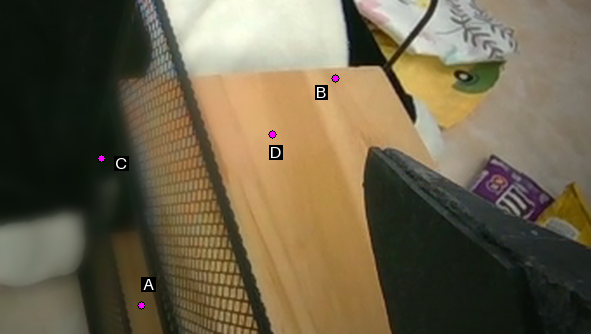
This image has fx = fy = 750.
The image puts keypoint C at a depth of 16 inches.
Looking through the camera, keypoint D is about 15 inches away.
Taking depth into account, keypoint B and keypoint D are 2 inches apart.
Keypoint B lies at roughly 16 inches from the camera.
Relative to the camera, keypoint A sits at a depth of 14 inches.
